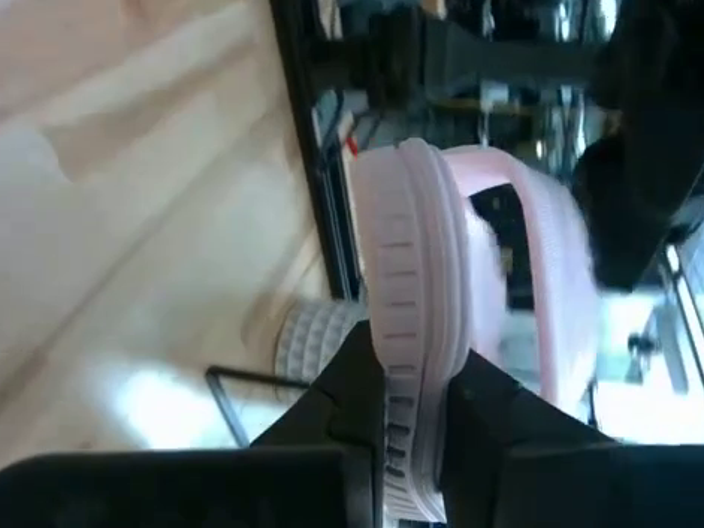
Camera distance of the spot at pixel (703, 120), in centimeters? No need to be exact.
15
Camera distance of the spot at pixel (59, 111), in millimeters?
256
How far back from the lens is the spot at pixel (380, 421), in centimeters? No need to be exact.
7
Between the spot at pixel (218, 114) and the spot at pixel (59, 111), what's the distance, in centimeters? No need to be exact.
15
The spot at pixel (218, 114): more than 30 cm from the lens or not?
Yes
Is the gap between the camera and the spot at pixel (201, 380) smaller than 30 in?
Yes
